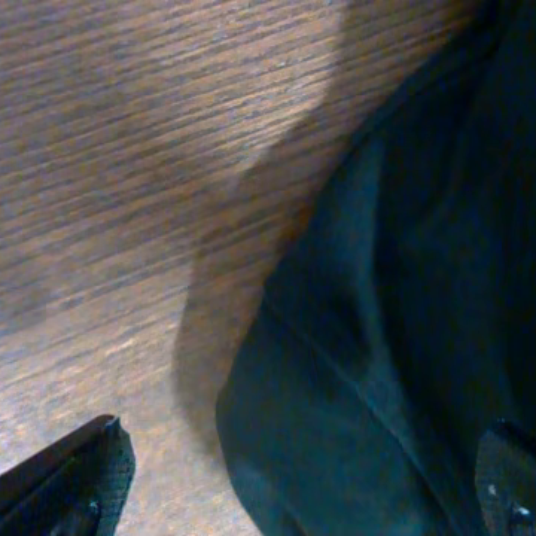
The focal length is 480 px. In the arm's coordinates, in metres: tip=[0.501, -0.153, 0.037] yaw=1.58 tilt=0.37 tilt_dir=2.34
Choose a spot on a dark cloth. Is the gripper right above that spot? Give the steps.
Dark cloth: pixel (527, 277)
Where the gripper would land: (273, 386)
Gap right in the image ≈ 0.051 m
Gap up in the image ≈ 0.031 m
Image right, in the arm's axes = (cos(yaw), sin(yaw)) = (cos(1.58), sin(1.58)) = (-0.009, 1.000)
Image up, in the arm's axes = (-sin(yaw), cos(yaw)) = (-1.000, -0.009)
Move = gap right * image right + gap up * image up = 0.051 * (-0.009, 1.000) + 0.031 * (-1.000, -0.009) = (-0.031, 0.051) m
Goal = tip + move = (0.501, -0.153) + (-0.031, 0.051) = (0.470, -0.102) m
Length of the move = sqrt((-0.031)^2 + 0.051^2) = 0.060 m
Lined up (within 0.02 m)? 0.060 >= 0.02, so no
